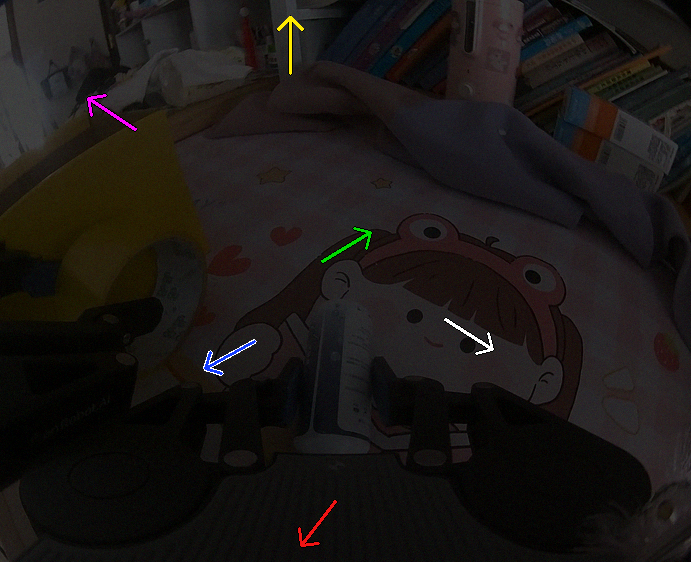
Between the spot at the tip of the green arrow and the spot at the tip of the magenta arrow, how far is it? About 963 mm.
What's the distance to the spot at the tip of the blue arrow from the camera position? About 173 mm.
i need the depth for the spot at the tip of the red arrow About 36 mm.
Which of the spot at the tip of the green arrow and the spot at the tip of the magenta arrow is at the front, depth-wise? The spot at the tip of the green arrow.
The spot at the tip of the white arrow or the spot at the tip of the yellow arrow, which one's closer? The spot at the tip of the white arrow.
